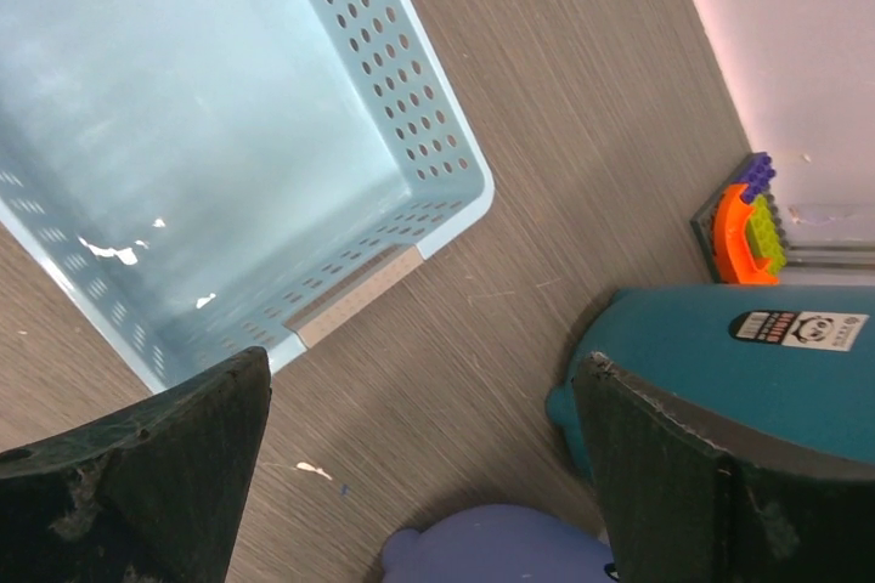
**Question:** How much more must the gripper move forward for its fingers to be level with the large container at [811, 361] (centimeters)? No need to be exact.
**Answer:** 7

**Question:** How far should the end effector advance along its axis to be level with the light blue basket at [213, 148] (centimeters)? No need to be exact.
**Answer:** 18

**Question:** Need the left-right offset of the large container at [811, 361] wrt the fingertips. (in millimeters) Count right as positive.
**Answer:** +211

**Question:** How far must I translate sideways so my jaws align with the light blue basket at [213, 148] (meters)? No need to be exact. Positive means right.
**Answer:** -0.12

